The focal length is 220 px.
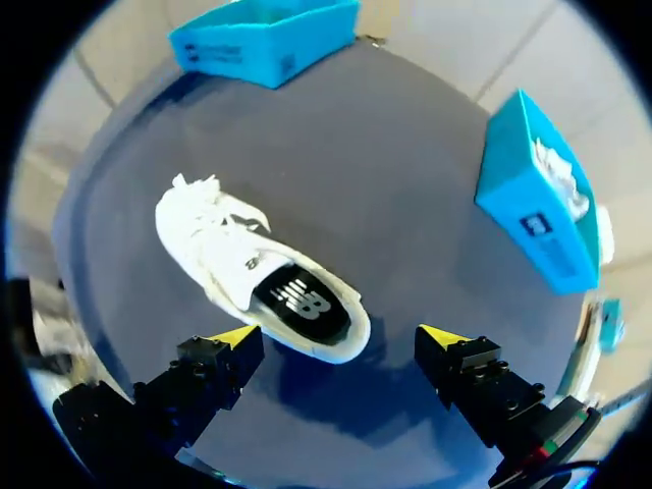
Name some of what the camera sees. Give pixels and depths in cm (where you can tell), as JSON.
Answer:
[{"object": "white lace-up shoe", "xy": [219, 256]}, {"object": "black insole", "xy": [301, 304], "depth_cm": 21.2}]

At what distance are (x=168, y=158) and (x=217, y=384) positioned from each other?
378mm

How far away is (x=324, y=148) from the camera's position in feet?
0.949

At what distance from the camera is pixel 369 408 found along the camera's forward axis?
0.235 meters

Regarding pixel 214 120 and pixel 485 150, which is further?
pixel 485 150

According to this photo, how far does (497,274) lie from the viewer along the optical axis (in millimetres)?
296

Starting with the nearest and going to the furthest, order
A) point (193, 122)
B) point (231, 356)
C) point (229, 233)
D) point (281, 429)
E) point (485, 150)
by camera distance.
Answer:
point (231, 356) → point (229, 233) → point (281, 429) → point (193, 122) → point (485, 150)

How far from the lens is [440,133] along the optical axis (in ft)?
1.080

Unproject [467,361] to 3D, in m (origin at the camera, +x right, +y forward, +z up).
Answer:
(0.049, 0.064, -0.042)

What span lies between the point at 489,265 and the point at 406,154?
22.9 cm

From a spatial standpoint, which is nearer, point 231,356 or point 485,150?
point 231,356

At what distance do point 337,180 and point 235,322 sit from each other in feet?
0.749

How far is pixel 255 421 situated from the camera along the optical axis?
8.20 inches

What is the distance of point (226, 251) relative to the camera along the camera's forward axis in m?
0.152

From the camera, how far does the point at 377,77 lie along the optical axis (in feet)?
1.110

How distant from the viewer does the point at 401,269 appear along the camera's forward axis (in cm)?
27.3

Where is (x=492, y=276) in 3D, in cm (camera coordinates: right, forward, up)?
(25.5, 29.3, -4.4)

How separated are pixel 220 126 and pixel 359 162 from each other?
24.3cm
